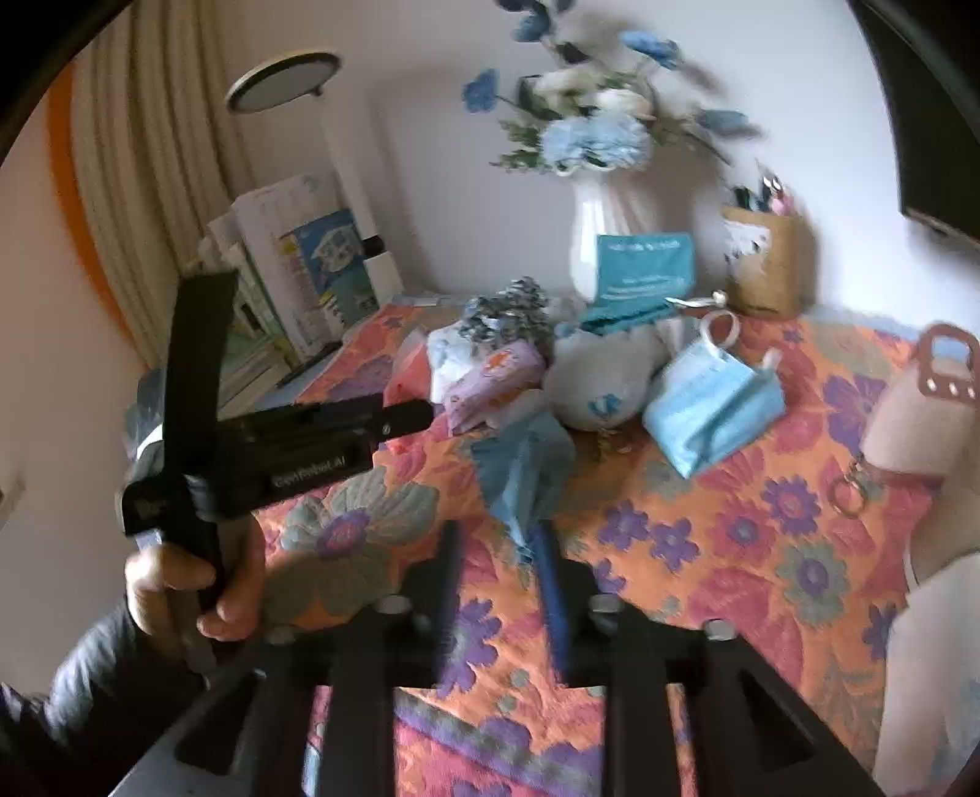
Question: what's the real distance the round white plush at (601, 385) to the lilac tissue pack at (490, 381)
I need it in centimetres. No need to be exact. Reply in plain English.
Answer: approx 9 cm

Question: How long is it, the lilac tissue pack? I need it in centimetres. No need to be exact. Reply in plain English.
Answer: Roughly 9 cm at its longest.

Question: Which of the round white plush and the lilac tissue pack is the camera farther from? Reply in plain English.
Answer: The farther one is the lilac tissue pack.

